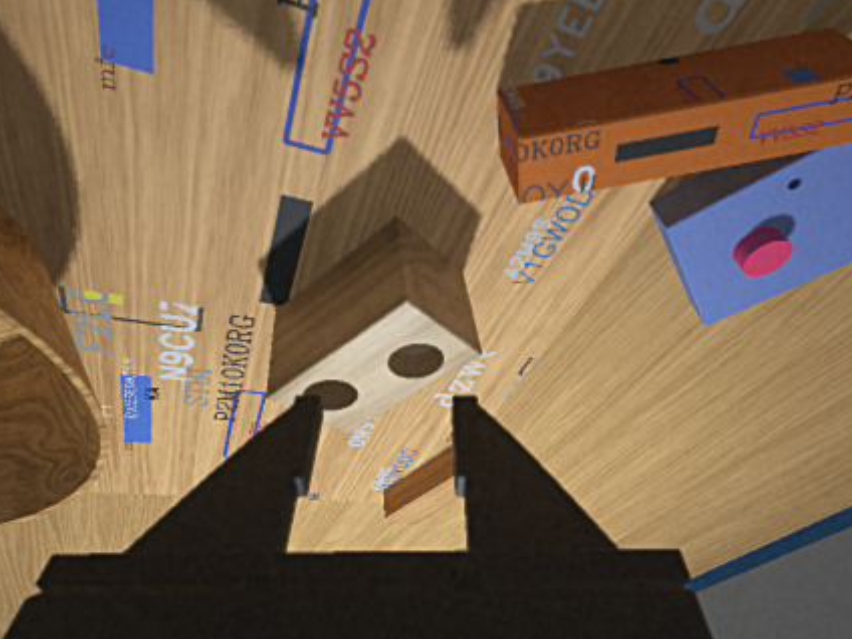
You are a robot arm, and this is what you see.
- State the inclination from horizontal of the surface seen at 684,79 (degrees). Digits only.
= 90
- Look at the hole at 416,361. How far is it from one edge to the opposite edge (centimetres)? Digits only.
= 2.0
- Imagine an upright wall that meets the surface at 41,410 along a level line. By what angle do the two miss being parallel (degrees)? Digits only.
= 30
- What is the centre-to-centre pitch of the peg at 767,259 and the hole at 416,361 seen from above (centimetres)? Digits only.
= 13.4
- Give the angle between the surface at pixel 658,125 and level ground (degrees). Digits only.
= 1
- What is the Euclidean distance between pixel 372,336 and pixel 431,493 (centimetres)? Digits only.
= 18.5
